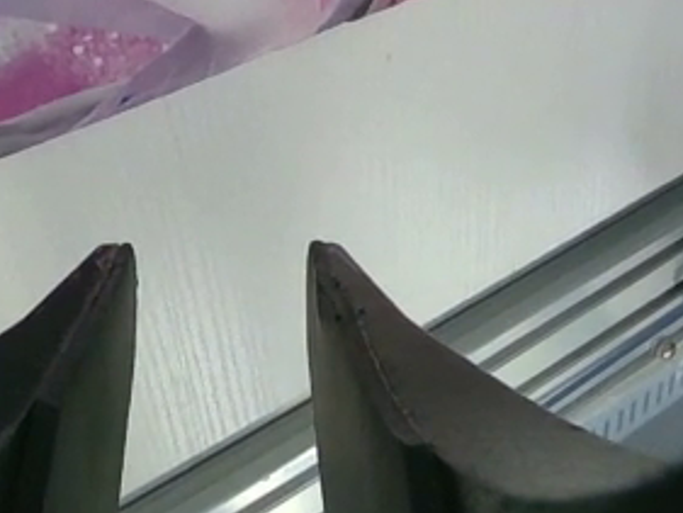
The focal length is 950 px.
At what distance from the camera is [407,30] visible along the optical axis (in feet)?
1.041

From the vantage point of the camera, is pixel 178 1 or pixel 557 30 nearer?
pixel 178 1

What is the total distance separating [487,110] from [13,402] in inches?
11.79

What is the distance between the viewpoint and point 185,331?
1.052 ft

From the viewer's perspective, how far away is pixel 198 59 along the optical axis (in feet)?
0.869

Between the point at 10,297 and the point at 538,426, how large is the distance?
0.217m

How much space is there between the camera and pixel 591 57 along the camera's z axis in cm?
38.9

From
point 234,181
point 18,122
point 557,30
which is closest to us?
point 18,122

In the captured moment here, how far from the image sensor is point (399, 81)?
32.7 cm

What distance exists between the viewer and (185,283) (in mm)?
310

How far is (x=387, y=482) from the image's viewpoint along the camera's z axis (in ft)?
0.250

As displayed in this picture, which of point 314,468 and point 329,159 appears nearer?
point 329,159

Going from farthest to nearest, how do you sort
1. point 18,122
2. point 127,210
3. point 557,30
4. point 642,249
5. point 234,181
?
point 642,249 > point 557,30 > point 234,181 > point 127,210 > point 18,122

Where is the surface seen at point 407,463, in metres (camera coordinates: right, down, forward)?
(0.004, 0.015, 0.072)

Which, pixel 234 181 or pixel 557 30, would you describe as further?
pixel 557 30

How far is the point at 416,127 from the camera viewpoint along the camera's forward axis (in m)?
0.343

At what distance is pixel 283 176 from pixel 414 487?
0.827 ft

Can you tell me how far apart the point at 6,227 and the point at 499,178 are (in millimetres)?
205

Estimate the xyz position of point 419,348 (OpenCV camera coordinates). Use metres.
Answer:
(0.008, 0.009, 0.103)

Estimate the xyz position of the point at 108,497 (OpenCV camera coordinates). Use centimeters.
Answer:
(-2.8, 2.9, 11.5)

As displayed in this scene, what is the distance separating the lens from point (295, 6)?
27.6 centimetres

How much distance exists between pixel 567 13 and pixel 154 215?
18.2cm
